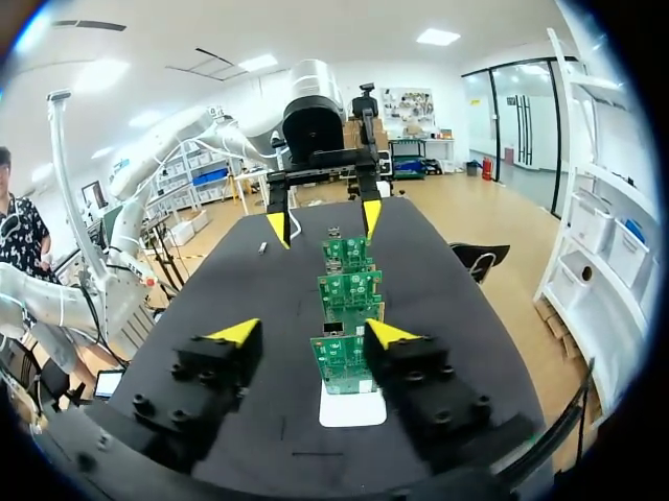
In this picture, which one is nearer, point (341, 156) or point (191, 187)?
point (341, 156)

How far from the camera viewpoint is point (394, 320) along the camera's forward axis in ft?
1.075

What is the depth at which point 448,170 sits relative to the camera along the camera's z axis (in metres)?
3.821

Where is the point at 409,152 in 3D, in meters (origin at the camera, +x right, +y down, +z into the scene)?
(1.737, -1.782, 3.826)

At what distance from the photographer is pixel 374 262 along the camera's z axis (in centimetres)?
47.9

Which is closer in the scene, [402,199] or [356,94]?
[402,199]

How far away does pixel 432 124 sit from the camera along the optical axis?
3606mm

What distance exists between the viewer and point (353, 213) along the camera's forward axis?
73.2 centimetres

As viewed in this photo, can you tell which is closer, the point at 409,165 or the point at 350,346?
the point at 350,346

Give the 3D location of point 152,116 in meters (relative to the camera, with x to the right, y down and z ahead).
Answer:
(-3.817, -2.892, 3.260)

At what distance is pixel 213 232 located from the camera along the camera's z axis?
2988 mm

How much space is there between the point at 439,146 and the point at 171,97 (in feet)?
18.329

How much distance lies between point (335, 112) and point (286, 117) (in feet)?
0.171

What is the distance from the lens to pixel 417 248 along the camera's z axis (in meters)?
0.492

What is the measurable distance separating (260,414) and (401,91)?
4772 mm

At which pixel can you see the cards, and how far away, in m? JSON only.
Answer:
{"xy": [339, 360], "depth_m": 0.169}

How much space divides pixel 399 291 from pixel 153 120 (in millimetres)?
5976

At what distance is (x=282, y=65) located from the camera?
3129mm
